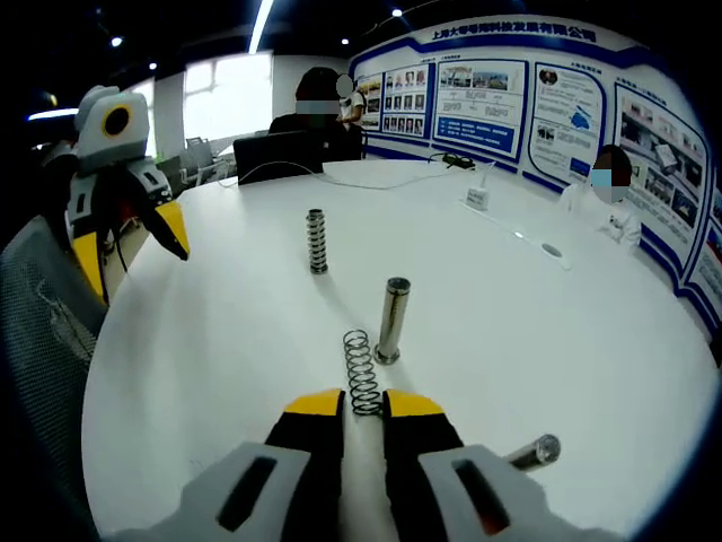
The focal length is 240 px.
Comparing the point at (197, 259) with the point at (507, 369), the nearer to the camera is the point at (507, 369).
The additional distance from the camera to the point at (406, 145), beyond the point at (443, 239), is 99.4 in.
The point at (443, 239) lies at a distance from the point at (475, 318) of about 5.4 in.
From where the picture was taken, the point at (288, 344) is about 5.8 in away.
